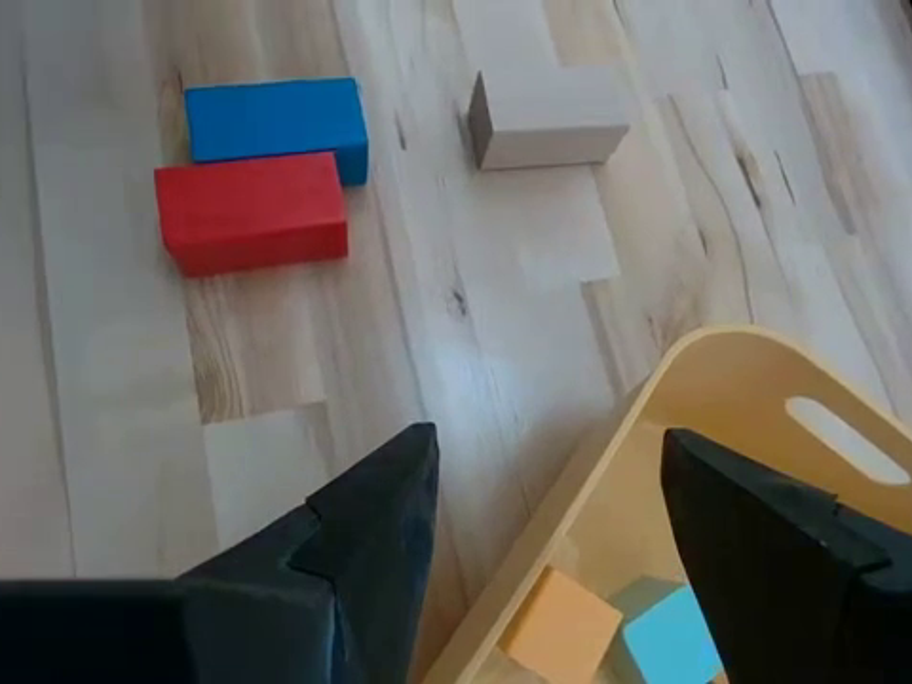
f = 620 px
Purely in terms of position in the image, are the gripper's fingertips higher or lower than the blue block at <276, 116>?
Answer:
lower
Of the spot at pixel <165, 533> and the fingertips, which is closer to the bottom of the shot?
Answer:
the spot at pixel <165, 533>
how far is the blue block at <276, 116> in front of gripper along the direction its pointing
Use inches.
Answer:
5.4
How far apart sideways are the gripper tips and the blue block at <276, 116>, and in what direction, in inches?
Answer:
left 3.6
